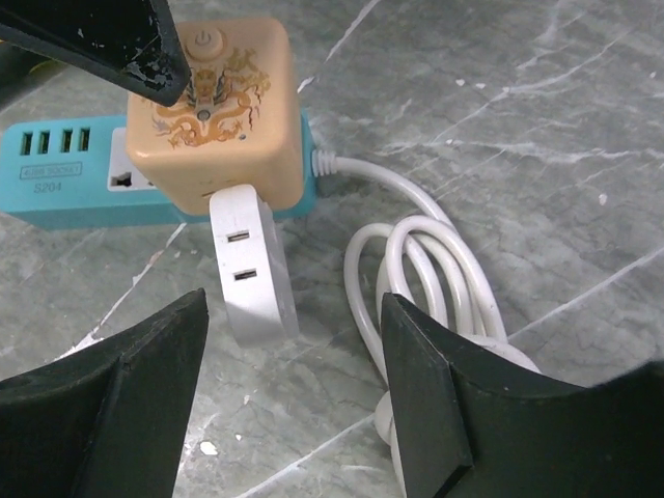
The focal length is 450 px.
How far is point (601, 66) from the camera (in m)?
0.236
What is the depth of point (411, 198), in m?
0.216
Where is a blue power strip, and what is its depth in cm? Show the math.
Pixel: (52, 192)
Opposite edges: (96, 117), (101, 226)
Apparent size = sqrt((101 - 96)^2 + (226 - 117)^2) = 109 px
Real size: about 5.5 cm
Distance from the camera = focal length * real size / apparent size = 450 * 5.5 / 109 = 22.7 cm
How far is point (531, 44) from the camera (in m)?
0.243
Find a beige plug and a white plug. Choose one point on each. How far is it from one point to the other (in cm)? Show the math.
Beige plug: at (217, 142), depth: about 14.6 cm
White plug: at (250, 253), depth: about 14.4 cm
Offset across the image: about 3.8 cm
Depth offset = 14.6 - 14.4 = 0.2 cm
Distance = sqrt(offset across the image^2 + depth offset^2) = sqrt(3.8^2 + 0.2^2) = 3.8 cm
